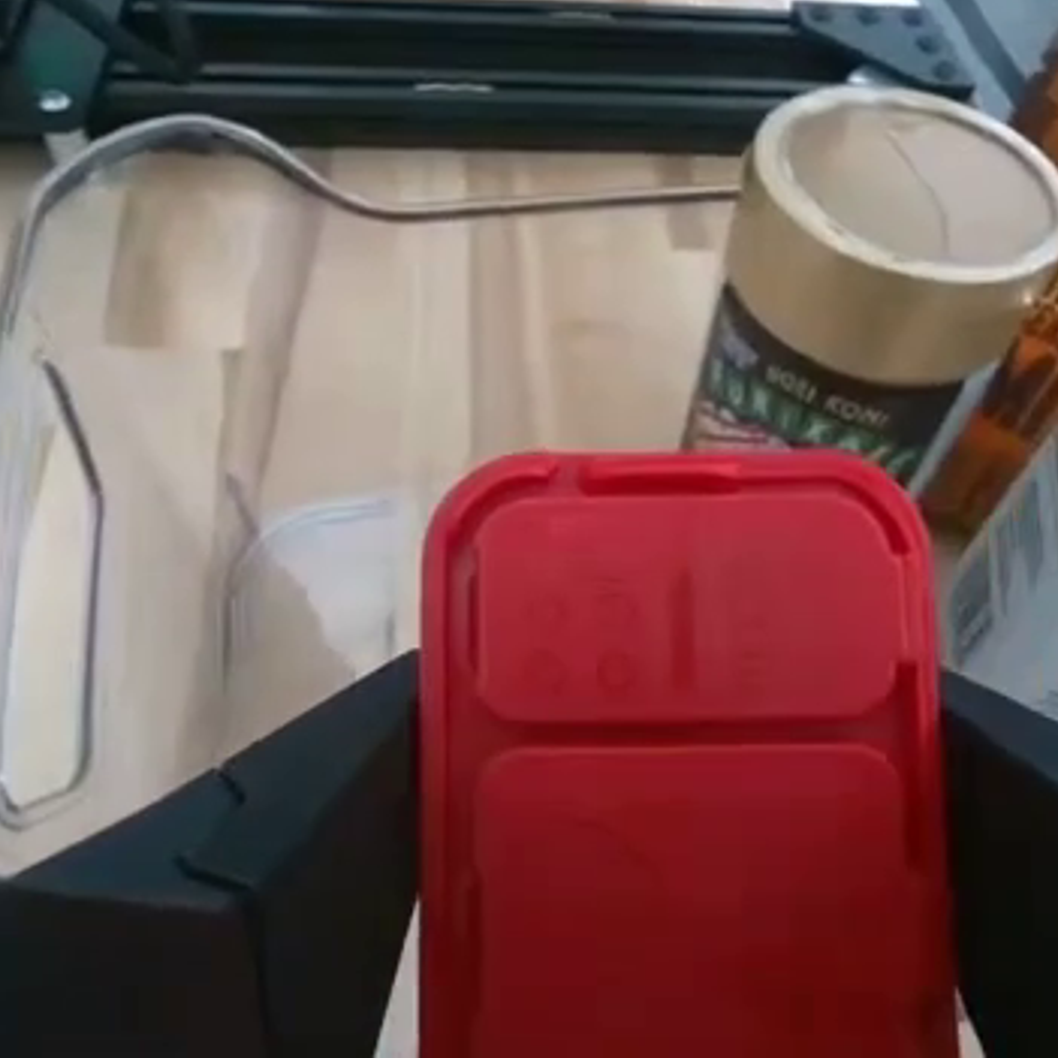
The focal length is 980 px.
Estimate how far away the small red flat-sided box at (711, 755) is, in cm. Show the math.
True size ≈ 4.7 cm
Edge pixels: (423, 755), (938, 755)
Apparent size = 938 - 423 = 515 px
Depth = focal length * true size / apparent size = 980 * 4.7 / 515 = 8.9 cm
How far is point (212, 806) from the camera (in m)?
0.069
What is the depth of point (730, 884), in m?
0.085
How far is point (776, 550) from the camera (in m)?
0.092
